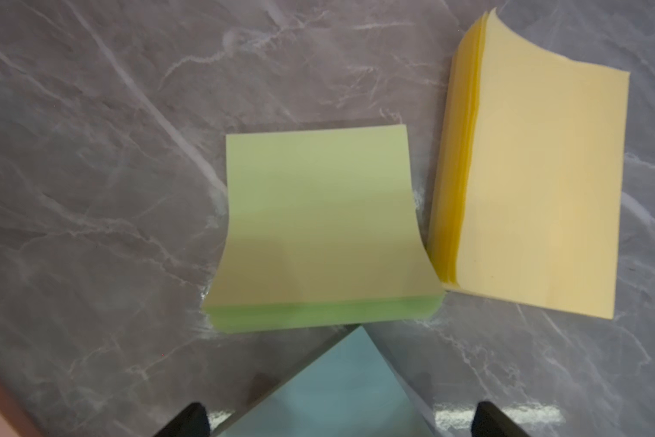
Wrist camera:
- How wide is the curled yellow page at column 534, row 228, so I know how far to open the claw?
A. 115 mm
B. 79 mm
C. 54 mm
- B.
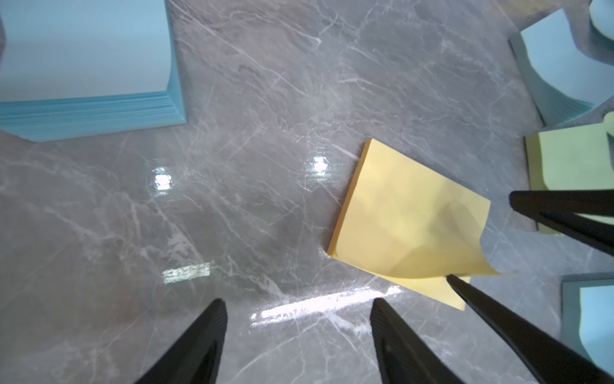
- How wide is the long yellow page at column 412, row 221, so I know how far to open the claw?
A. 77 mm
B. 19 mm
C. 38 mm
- A.
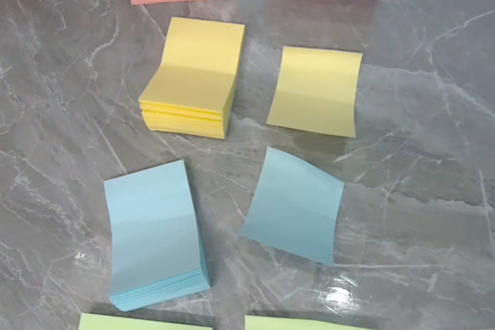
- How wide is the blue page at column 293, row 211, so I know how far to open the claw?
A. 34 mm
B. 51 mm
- B.
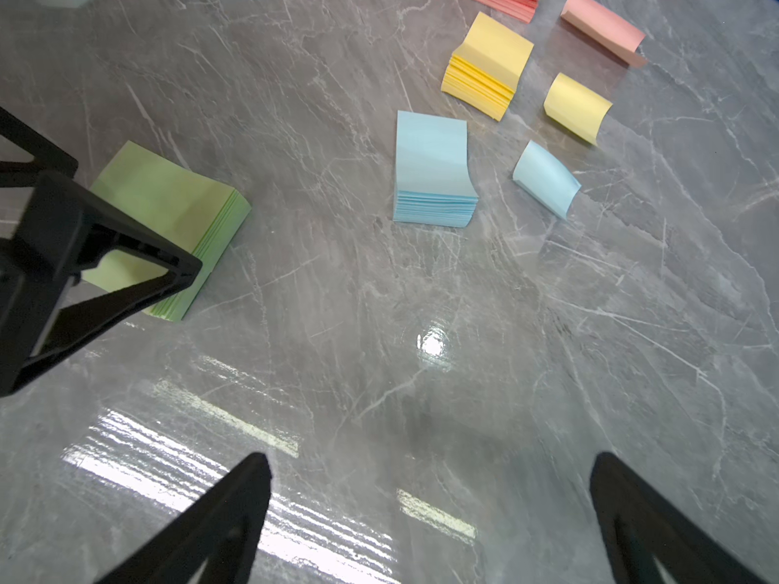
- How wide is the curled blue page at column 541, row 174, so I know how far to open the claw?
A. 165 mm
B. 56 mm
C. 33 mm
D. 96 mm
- C.
